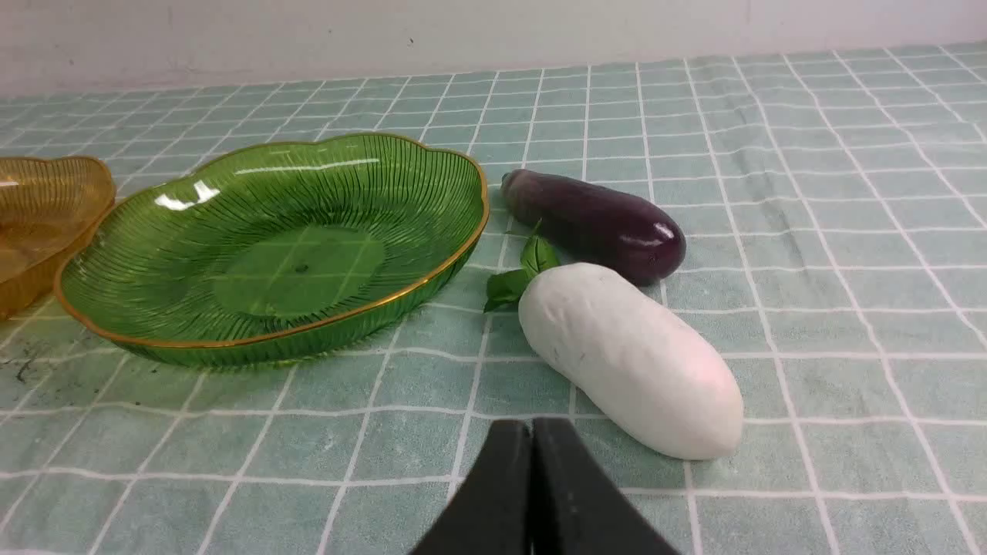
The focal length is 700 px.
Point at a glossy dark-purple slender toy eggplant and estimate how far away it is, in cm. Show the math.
Location: (604, 224)
Edge pixels: (575, 256), (607, 188)
Apparent span = √((607 − 575)² + (256 − 188)²) = 75 px
Physical span ≈ 4.4 cm
Distance = focal length × physical span ÷ apparent span = 700 × 4.4 ÷ 75 = 41.1 cm
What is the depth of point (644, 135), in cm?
57.3
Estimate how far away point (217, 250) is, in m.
0.472
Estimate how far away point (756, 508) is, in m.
0.272
